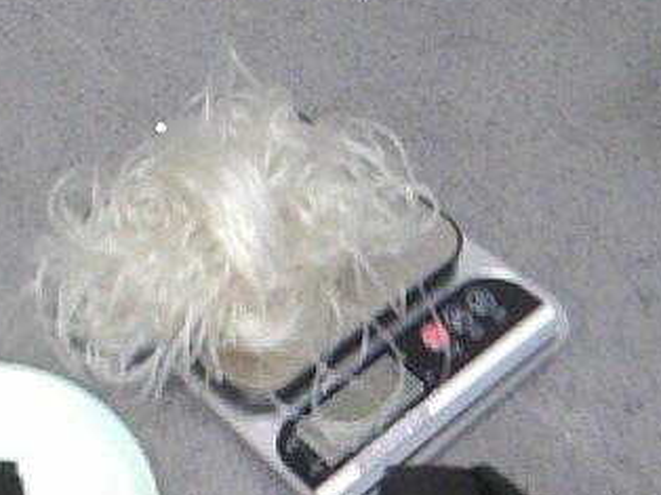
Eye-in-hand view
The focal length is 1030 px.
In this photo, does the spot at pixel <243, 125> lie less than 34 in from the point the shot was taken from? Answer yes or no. yes
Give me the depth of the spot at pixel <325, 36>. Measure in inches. about 24.9 in
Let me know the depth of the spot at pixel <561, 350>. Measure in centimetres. about 47.9 cm
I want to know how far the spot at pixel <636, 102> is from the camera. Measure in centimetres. about 58.9 cm
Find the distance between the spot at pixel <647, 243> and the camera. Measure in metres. about 0.522 m
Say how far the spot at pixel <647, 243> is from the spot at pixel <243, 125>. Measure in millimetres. about 215 mm
